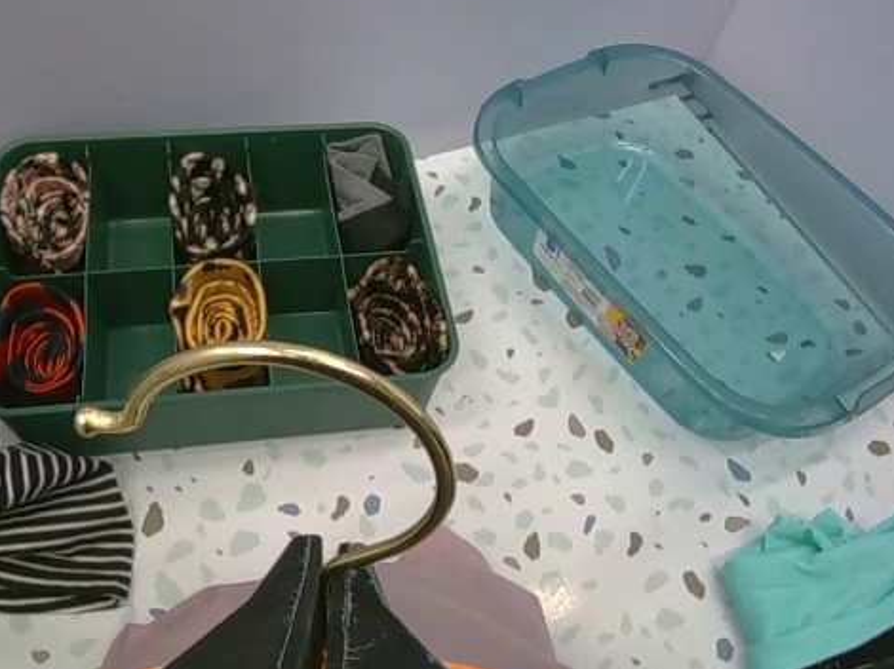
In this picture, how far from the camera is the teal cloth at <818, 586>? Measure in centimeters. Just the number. 48.0
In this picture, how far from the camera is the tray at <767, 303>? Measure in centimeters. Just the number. 63.3
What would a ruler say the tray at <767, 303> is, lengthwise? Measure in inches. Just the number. 14.5
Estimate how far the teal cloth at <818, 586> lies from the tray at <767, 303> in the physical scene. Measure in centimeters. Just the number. 26.6
